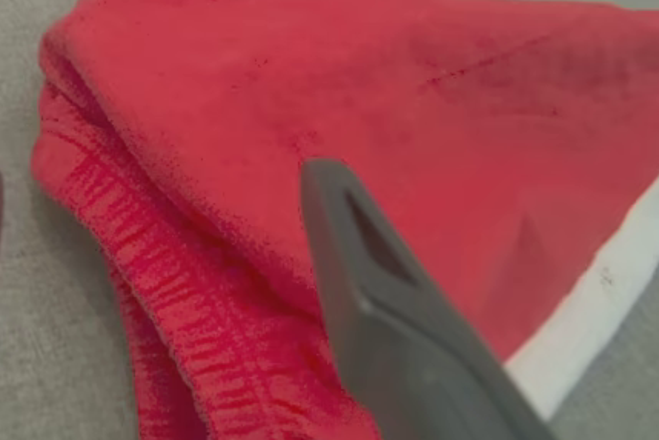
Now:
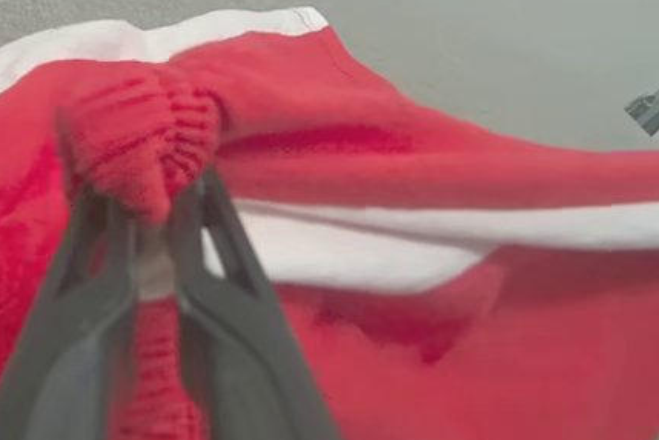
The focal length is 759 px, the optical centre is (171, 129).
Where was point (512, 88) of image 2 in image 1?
out of view
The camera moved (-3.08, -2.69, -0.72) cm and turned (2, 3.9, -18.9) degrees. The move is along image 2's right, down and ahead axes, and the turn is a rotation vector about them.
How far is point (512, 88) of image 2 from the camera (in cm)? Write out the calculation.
In image 1: out of view, so can't triangulate
Estimated depth ≈ 52.4 cm
